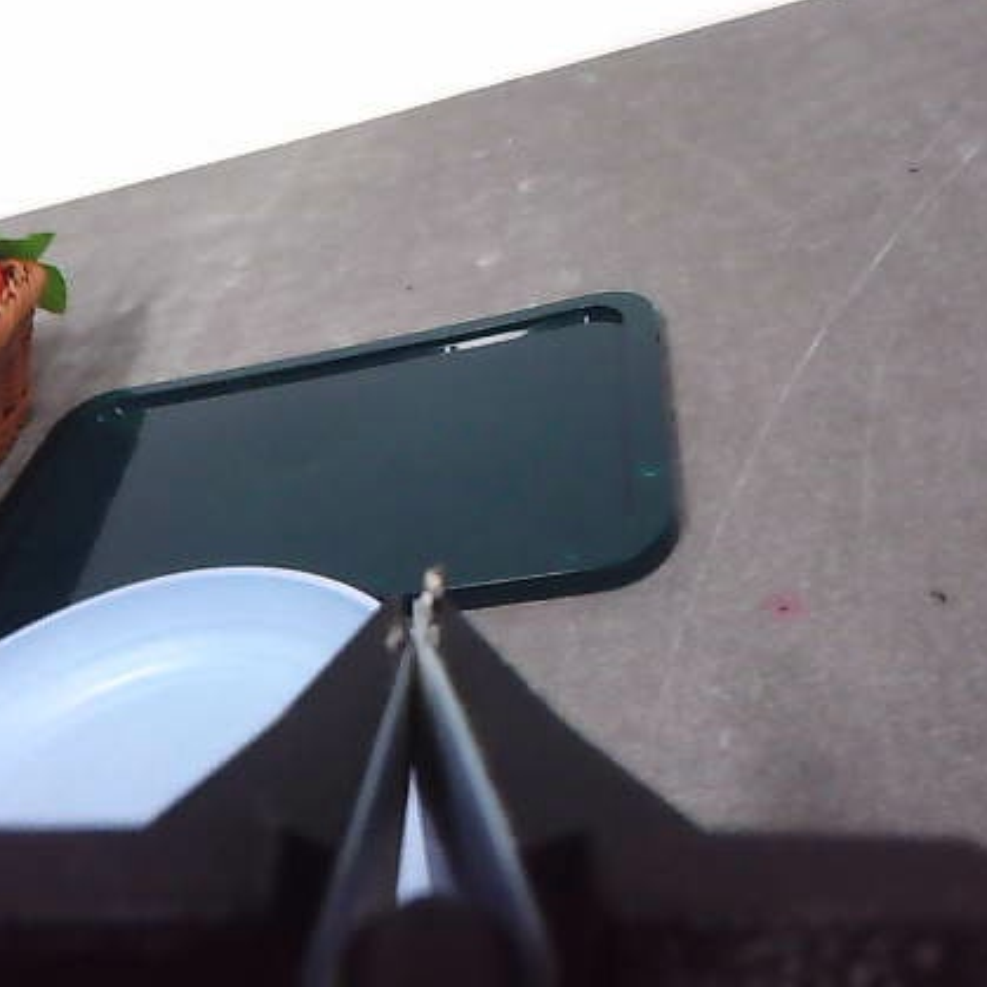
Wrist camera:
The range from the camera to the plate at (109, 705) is 319 millimeters.
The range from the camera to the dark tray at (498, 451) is 364 millimeters.
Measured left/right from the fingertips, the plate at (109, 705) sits 91 millimeters to the left.
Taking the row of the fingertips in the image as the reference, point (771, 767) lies below it.
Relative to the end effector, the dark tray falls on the right.
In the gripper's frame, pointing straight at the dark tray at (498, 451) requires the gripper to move down.
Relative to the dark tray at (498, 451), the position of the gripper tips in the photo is lower.
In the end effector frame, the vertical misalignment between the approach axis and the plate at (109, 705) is 123 millimeters down.
